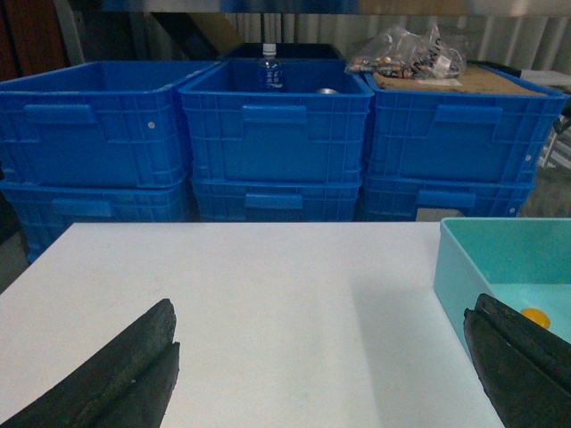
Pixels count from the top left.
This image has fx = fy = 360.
[request] Camera-to-white table @ (x=268, y=303) range? Answer in a sentence.
[reply] From the look of it, the white table @ (x=268, y=303) is 0.452 meters from the camera.
[request] what depth is the blue box @ (x=464, y=267) at
Answer in a sentence.
[reply] The blue box @ (x=464, y=267) appears at a camera distance of 0.375 meters.
[request] What's the depth of the surface at (x=178, y=140) in this frame? Answer in a sentence.
[reply] The z-distance from the camera to the surface at (x=178, y=140) is 0.606 meters.
